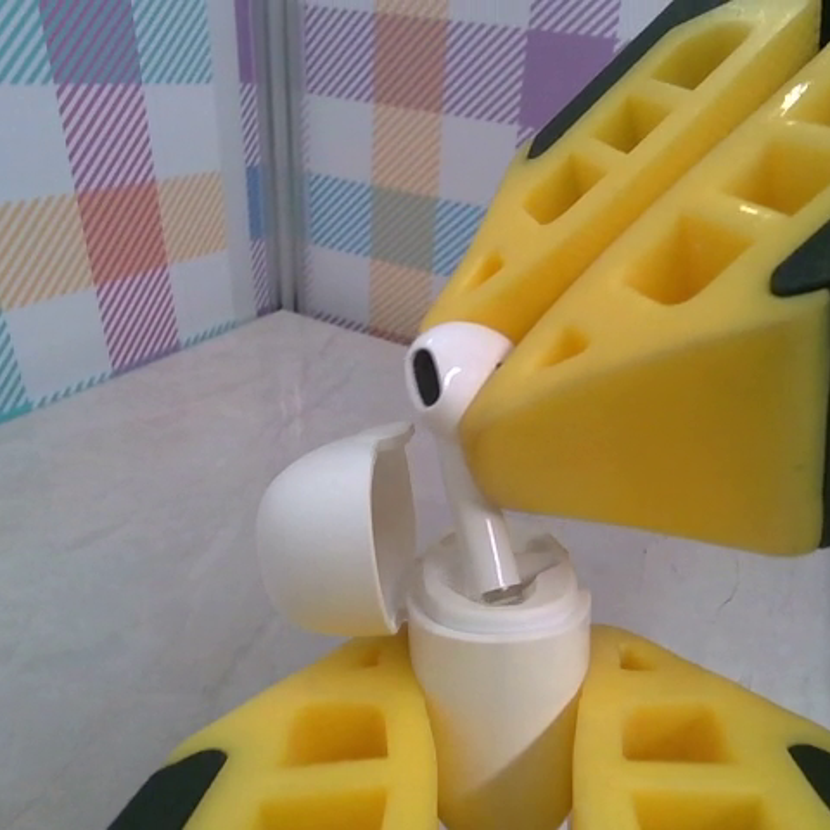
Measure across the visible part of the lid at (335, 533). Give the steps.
Actual size ≈ 2.0 cm
Endpoints: (335, 441), (335, 633)
Apparent size = 633 − 441 = 192 px
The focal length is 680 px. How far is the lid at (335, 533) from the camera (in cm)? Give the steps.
Distance = focal length × actual size / apparent size = 680 × 2.0 / 192 = 7.1 cm
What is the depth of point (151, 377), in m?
0.664
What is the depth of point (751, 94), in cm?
7.8
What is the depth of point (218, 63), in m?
0.710
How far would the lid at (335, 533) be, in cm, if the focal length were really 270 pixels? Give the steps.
Distance = focal length × actual size / apparent size = 270 × 2.0 / 192 = 2.8 cm
